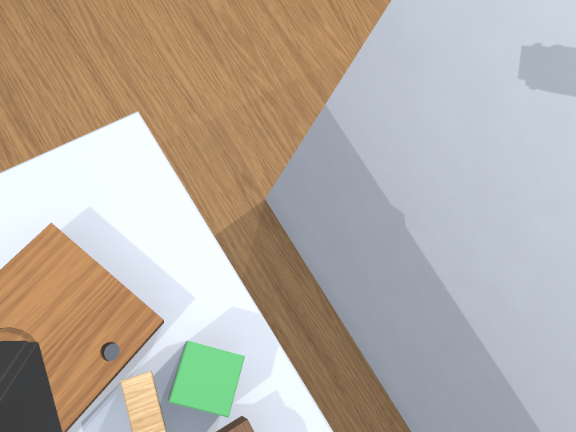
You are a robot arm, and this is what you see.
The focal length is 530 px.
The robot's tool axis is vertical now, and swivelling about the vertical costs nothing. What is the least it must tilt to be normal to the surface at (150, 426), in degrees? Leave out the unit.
0
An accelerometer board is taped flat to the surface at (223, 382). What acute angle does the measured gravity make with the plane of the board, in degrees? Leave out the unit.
90
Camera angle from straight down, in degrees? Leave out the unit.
20
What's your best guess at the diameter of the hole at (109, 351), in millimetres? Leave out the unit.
14
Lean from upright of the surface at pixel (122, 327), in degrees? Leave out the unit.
90
